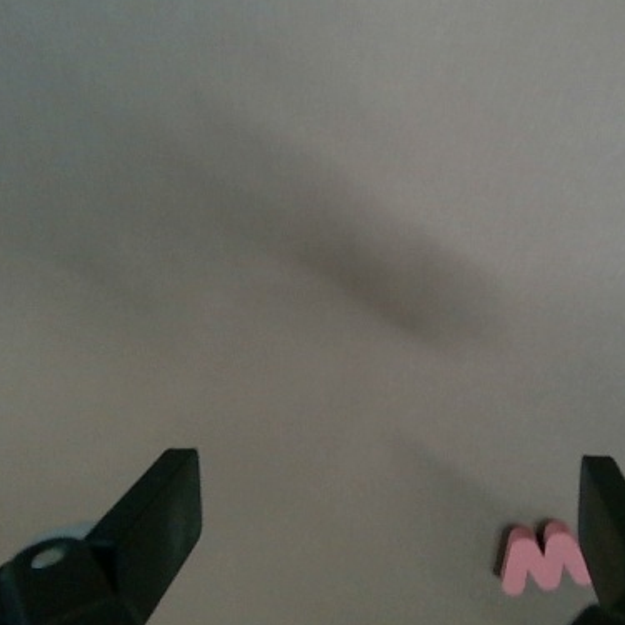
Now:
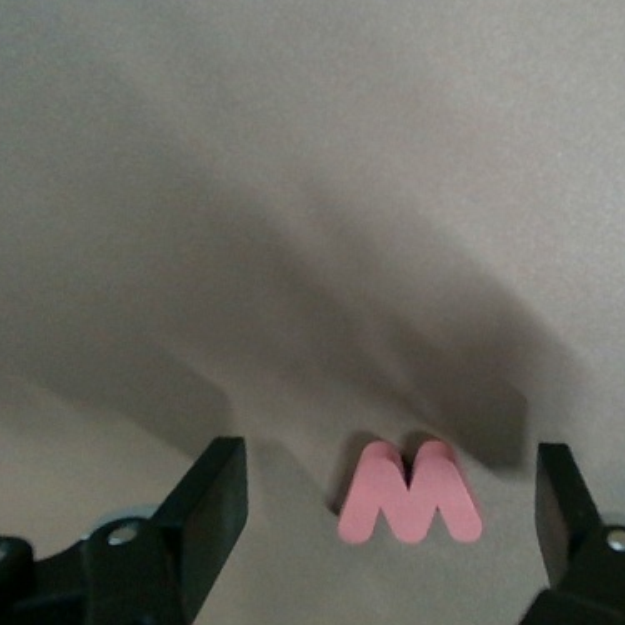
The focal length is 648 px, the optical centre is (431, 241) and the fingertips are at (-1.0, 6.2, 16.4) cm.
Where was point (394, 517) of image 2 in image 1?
[538, 575]
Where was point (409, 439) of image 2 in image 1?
[538, 524]
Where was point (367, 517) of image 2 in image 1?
[520, 576]
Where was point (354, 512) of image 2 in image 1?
[511, 574]
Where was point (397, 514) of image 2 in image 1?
[539, 572]
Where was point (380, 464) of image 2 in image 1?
[524, 541]
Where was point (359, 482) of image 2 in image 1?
[512, 554]
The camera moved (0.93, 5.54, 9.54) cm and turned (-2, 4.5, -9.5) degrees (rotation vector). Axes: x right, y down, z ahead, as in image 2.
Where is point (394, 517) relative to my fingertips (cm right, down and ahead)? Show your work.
Match in image 1: (538, 575)
Lens distortion: small
Without the rotation = (538, 575) rotated by (2, -4.5, 9.5) degrees = (432, 553)
Disparity in x = 432 − 394 = 38 px
Pixels from centre = 432 − 431 = 1 px
Depth = (focal length × move right − pixels from centre × move ahead) / disparity = (648 × 0.93 − 1 × 9.54) / 38 = (602.64 − 9.54) / 38 = 593.1 / 38 = 15.6 cm
Right of the camera = (x − centre x) × depth / focal length = (394 − 431) × 15.6 / 648 = -0.9 cm
Down from the camera = (y − centre y) × depth / focal length = (517 − 241) × 15.6 / 648 = 6.6 cm
Offset = (right, down, depth) − fingertips = (-0.9, 6.6, 15.6) − (-1.0, 6.2, 16.4) = (0.1, 0.4, -0.8) cm
Between the fingers? yes
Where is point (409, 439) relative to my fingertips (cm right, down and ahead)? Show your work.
Match in image 1: (538, 524)
Lens distortion: small
Without the rotation = (538, 524) rotated by (2, -4.5, 9.5) degrees = (440, 505)
Disparity in y = 505 − 439 = 66 px
Pixels from centre = 505 − 241 = 264 px
Depth = (focal length × move down − pixels from centre × move ahead) / disparity = (648 × 5.54 − 264 × 9.54) / 66 = (3589.92 − 2518.56) / 66 = 1071.36 / 66 = 16.2 cm
Right of the camera = (x − centre x) × depth / focal length = (409 − 431) × 16.2 / 648 = -0.5 cm
Down from the camera = (y − centre y) × depth / focal length = (439 − 241) × 16.2 / 648 = 5.0 cm
Offset = (right, down, depth) − fingertips = (-0.5, 5.0, 16.2) − (-1.0, 6.2, 16.4) = (0.5, -1.2, -0.2) cm
Between the fingers? maybe
